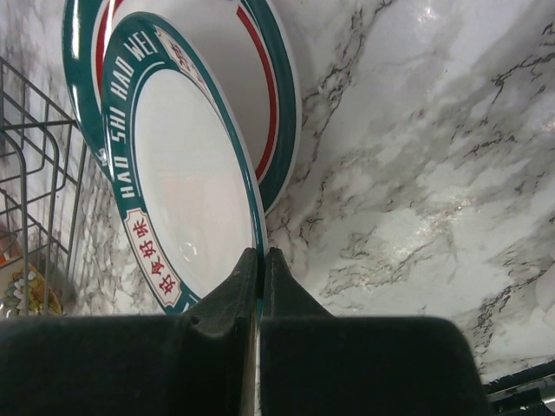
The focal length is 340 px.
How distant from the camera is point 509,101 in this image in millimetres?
157

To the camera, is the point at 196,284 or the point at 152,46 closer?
the point at 152,46

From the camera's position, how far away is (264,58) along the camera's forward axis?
0.190 meters

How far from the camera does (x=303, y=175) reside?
0.224 metres

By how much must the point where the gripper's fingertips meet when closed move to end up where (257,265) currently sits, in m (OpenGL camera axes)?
(-0.002, -0.001, 0.025)

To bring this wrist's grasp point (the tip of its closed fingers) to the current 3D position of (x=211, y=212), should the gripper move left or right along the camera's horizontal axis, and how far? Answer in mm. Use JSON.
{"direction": "left", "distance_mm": 36}

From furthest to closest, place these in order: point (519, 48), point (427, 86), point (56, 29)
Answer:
point (56, 29) → point (427, 86) → point (519, 48)

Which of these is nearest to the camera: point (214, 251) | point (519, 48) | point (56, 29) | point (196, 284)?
point (519, 48)

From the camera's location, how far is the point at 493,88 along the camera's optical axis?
157 mm

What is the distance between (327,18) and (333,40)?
0.037 ft

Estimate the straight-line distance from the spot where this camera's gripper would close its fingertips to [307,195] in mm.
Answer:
88

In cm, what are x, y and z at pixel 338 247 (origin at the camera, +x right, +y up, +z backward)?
(4.0, -2.6, -23.4)

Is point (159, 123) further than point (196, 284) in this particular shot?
No

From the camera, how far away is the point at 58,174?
0.364 m

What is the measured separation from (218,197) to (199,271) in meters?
0.064

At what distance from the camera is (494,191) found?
0.175 m

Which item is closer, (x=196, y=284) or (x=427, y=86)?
(x=427, y=86)

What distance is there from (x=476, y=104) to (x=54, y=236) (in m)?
0.471

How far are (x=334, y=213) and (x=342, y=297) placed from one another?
67mm

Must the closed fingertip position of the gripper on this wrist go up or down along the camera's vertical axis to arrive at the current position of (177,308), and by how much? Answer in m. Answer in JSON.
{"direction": "down", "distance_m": 0.051}

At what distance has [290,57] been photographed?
17.5 cm

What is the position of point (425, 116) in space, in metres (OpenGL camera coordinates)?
(0.076, 0.049, -0.176)

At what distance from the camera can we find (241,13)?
0.612 ft

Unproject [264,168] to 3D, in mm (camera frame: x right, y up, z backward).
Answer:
(-10, 27, -220)

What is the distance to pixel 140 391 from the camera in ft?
0.098

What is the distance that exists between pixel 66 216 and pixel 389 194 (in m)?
0.366

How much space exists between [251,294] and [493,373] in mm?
207
